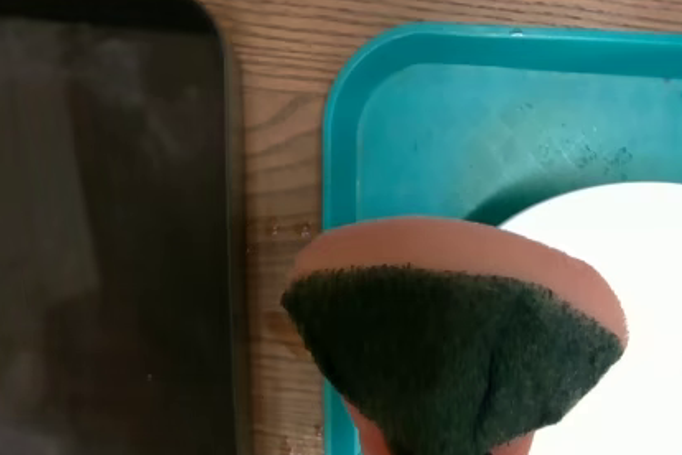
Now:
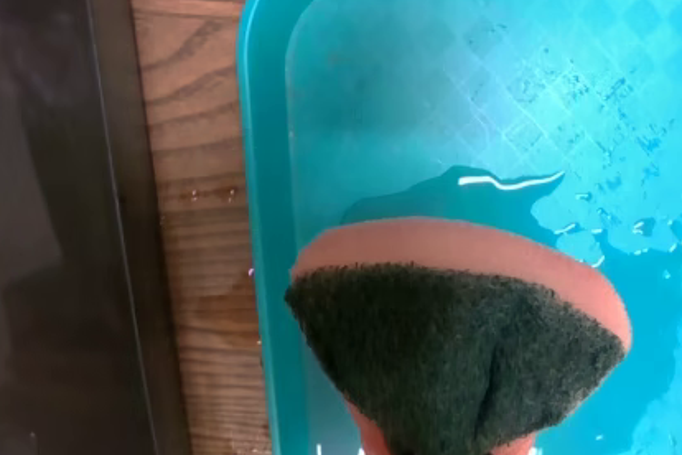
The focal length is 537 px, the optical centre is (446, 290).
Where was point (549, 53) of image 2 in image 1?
[565, 126]
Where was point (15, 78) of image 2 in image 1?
[149, 135]
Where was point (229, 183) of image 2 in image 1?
[304, 221]
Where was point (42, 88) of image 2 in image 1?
[168, 143]
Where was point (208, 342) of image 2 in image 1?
[276, 351]
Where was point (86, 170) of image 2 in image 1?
[194, 207]
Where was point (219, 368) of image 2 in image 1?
[283, 373]
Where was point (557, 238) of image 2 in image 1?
hidden
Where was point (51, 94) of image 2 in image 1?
[175, 148]
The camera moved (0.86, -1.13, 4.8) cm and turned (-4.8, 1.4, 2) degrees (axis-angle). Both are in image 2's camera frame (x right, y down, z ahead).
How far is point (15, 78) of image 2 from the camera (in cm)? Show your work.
Match in image 1: (149, 135)
Lens distortion: small
Corrected for the turn = (149, 135) rotated by (4.8, -1.4, -2) degrees = (117, 94)
Parallax in x = 117 - 15 = 102 px
Pixels from centre = 117 - 446 = -329 px
Depth = (focal length * move right - pixels from centre * move ahead) / parallax = (537 * 0.86 - (-329) * 4.8) / 102 = (461.82 - (-1579.2)) / 102 = 2041.02 / 102 = 20.0 cm
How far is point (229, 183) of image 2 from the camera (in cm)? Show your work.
Match in image 1: (304, 221)
Lens distortion: small
Corrected for the turn = (304, 221) rotated by (4.8, -1.4, -2) degrees = (285, 179)
Parallax in x = 285 - 229 = 56 px
Pixels from centre = 285 - 446 = -161 px
Depth = (focal length * move right - pixels from centre * move ahead) / parallax = (537 * 0.86 - (-161) * 4.8) / 56 = (461.82 - (-772.8)) / 56 = 1234.62 / 56 = 22.0 cm
